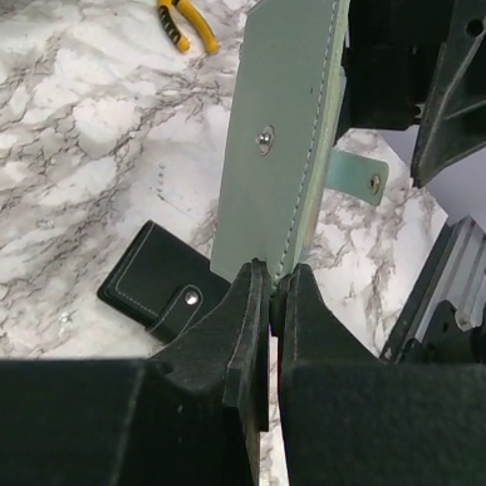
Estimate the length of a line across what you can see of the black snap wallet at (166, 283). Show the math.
Physical size ≈ 6.9 cm
Endpoints: (140, 322), (191, 248)
Size in the image = √((191 - 140)² + (322 - 248)²) = 90 px
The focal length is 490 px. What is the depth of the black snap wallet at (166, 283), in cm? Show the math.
Distance = focal length × physical size / size in the image = 490 × 6.9 / 90 = 37.6 cm
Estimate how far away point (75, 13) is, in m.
0.464
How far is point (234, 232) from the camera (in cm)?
17.6
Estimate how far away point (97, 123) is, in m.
0.414
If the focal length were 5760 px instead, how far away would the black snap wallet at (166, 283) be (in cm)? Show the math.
Distance = focal length × physical size / size in the image = 5760 × 6.9 / 90 = 441.6 cm
